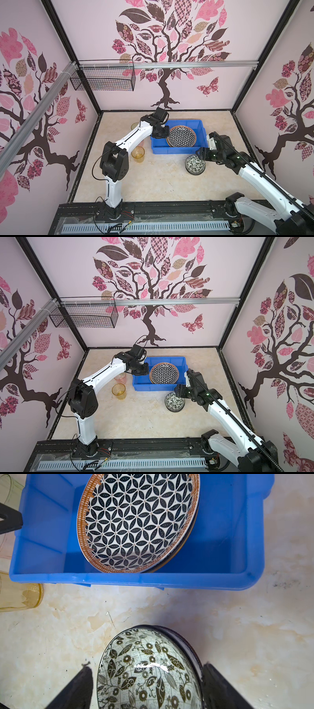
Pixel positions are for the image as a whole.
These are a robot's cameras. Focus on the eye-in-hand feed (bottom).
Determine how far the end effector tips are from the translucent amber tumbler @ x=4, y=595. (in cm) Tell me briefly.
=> The translucent amber tumbler @ x=4, y=595 is 34.2 cm away.
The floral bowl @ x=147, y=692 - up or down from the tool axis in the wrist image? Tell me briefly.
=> Down, toward the floral bowl @ x=147, y=692.
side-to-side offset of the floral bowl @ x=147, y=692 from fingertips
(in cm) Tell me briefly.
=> For the floral bowl @ x=147, y=692: 0.3 cm right.
